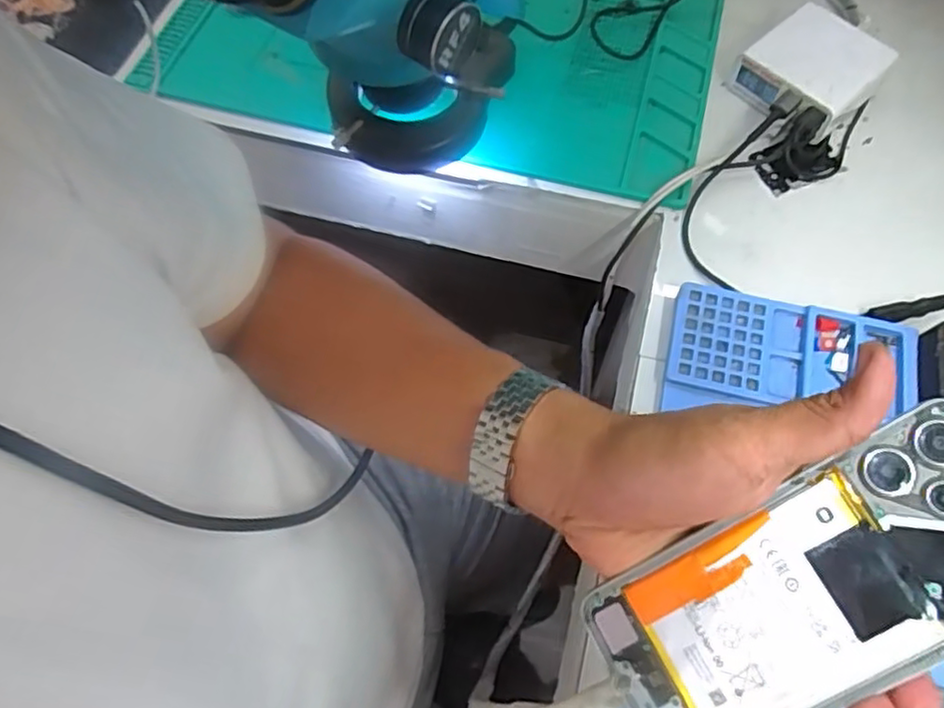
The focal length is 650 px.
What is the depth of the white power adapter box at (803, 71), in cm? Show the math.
Opposite edges: (761, 37), (865, 103)
Physical size ≈ 9.7 cm
Size in the image = √((865 - 761)² + (103 - 37)²) = 123 px
Distance = focal length · physical size / size in the image = 650 · 9.7 / 123 = 51.3 cm
